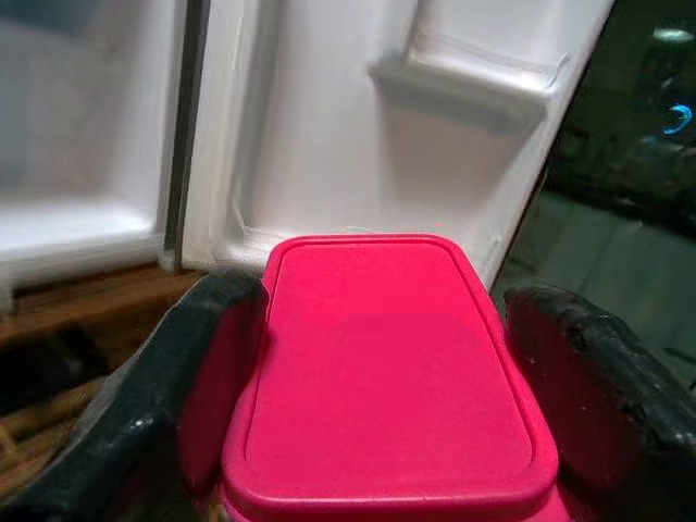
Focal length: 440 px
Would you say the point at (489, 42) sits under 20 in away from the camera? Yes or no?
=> yes
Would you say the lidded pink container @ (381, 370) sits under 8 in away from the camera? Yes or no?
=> yes
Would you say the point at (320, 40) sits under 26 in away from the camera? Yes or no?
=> yes
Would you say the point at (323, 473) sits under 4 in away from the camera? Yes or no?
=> yes
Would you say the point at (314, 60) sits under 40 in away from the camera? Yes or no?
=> yes
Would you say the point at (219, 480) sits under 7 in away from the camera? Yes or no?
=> yes
